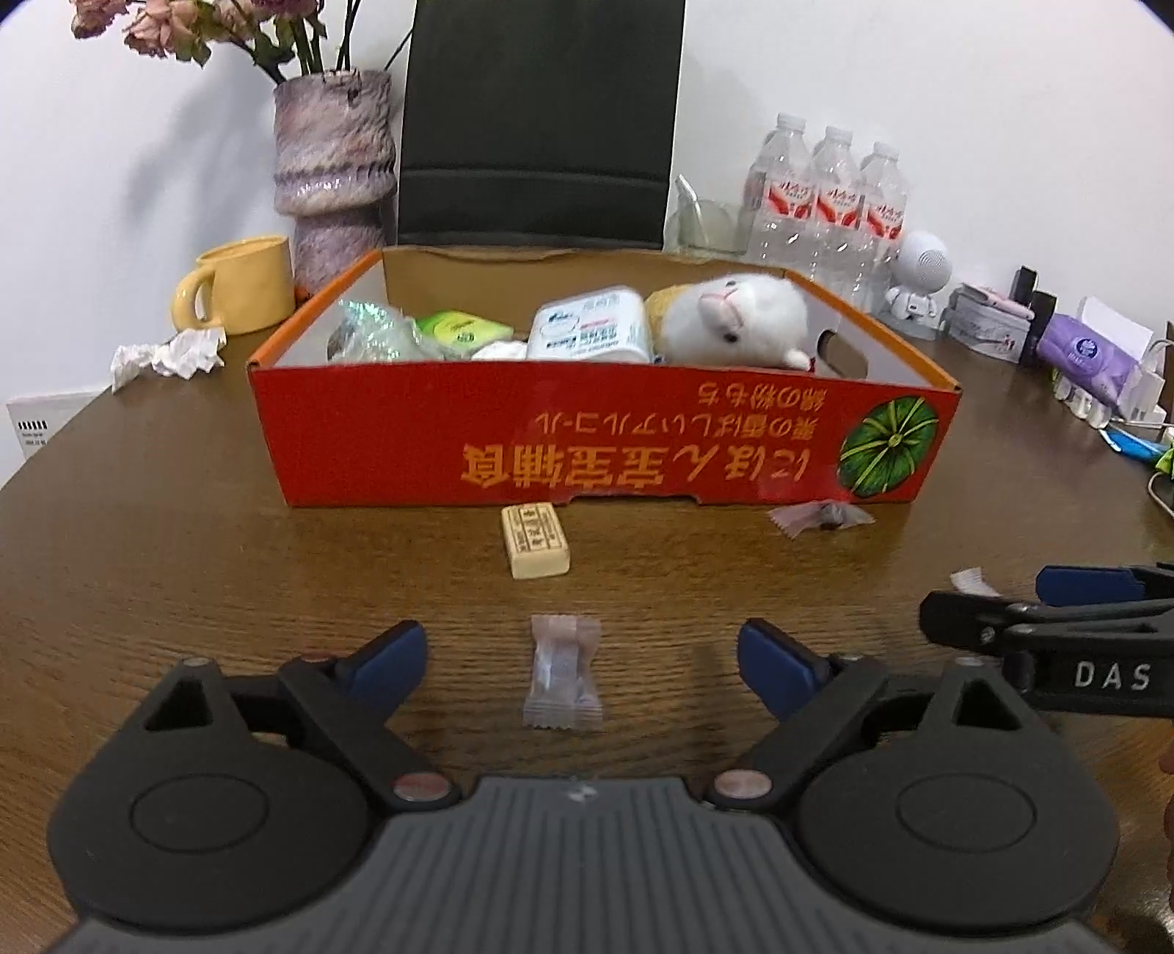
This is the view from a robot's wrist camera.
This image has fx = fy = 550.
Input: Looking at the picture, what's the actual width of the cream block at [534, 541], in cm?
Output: 2.3
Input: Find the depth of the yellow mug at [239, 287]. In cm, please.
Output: 39.5
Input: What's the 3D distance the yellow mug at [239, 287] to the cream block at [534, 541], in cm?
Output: 40.0
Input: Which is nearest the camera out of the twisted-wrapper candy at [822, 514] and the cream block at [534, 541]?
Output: cream block
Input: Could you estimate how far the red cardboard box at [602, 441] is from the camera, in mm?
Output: 223
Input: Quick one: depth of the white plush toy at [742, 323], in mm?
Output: 248
